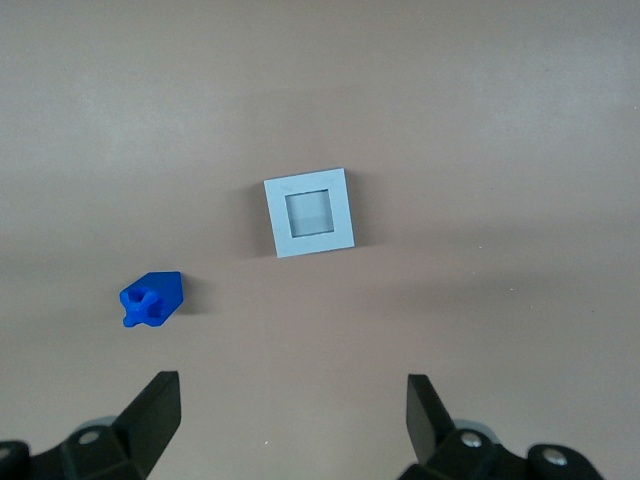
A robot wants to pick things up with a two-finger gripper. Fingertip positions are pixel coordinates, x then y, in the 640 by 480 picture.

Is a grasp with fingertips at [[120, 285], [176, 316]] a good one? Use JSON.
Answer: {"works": true}

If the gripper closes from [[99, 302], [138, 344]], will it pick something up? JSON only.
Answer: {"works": false, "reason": "misses"}

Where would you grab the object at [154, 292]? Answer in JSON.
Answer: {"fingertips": [[143, 267], [150, 336]]}

